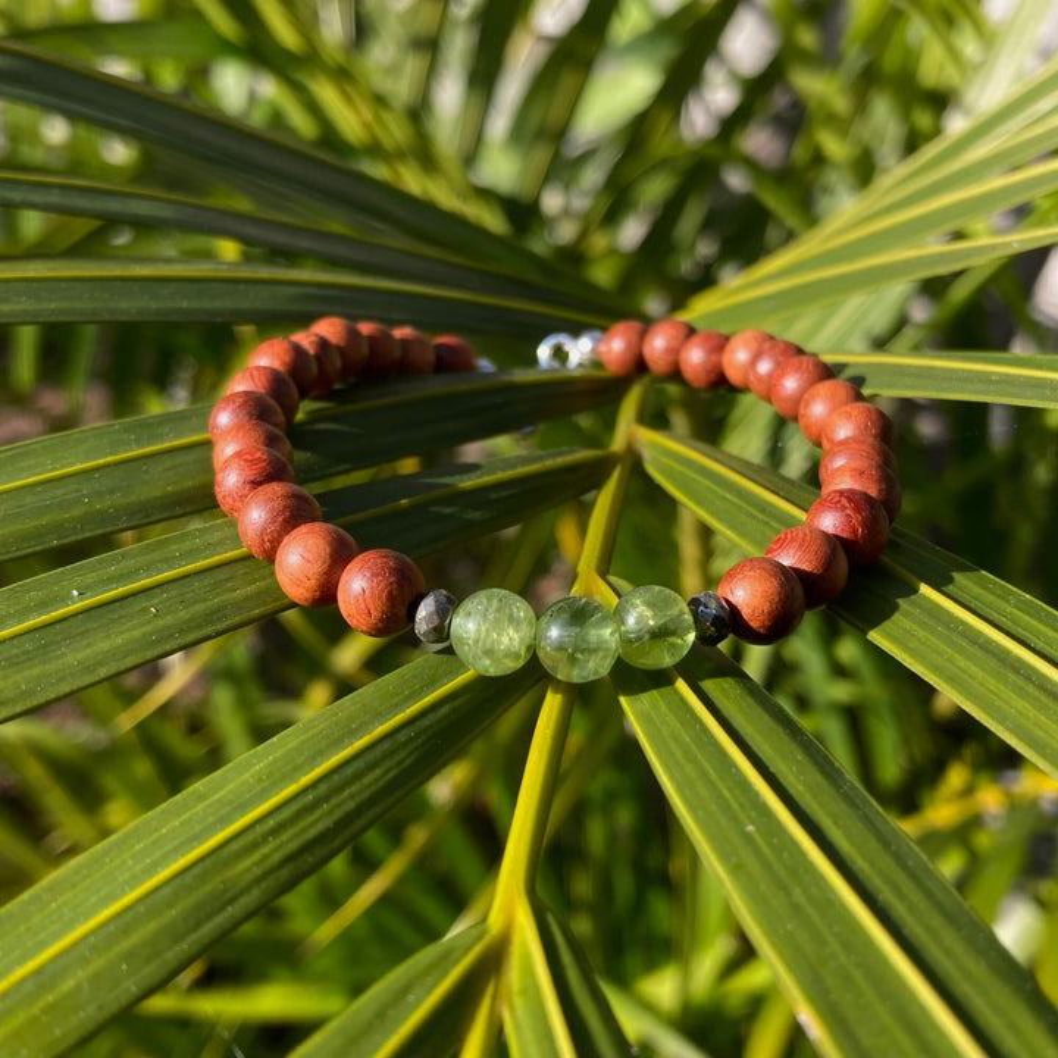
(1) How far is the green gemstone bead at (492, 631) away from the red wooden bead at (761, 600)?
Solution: 26 mm
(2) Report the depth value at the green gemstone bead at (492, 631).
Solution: 151 mm
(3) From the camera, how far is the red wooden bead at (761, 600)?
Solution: 158 mm
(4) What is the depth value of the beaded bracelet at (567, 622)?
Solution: 150 mm
